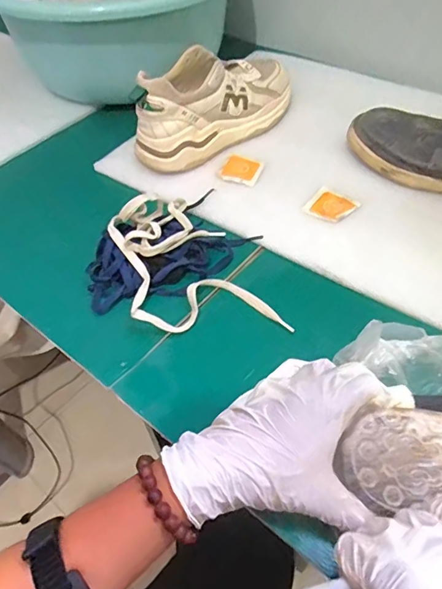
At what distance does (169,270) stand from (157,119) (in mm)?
188

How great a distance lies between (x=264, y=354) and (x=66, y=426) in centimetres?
94.3

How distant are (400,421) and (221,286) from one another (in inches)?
7.83

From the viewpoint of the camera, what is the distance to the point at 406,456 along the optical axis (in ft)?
1.018

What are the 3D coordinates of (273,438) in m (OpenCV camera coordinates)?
(0.035, 0.096, 0.310)

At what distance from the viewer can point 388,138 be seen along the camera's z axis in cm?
50.8

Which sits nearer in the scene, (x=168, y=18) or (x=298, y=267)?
(x=298, y=267)

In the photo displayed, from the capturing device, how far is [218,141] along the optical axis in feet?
1.866

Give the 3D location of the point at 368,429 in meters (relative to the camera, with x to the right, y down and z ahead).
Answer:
(0.101, 0.092, 0.320)

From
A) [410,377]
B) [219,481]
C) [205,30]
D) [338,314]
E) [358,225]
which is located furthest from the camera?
[205,30]

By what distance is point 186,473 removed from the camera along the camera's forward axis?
294 mm

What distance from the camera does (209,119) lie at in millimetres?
547

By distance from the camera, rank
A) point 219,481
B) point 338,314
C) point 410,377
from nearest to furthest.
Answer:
point 219,481
point 410,377
point 338,314

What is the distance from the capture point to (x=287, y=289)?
45.8 cm

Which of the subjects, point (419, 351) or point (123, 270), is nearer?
point (419, 351)

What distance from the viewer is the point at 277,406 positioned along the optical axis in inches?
12.74

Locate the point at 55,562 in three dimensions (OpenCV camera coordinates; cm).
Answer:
(-9.9, 16.1, 28.0)

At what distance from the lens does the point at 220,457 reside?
0.300 metres

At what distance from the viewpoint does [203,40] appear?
0.689 meters

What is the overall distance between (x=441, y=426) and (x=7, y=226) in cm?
59.1

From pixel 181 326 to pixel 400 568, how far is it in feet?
0.845

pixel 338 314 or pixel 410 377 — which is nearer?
pixel 410 377

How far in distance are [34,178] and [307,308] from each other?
430 millimetres
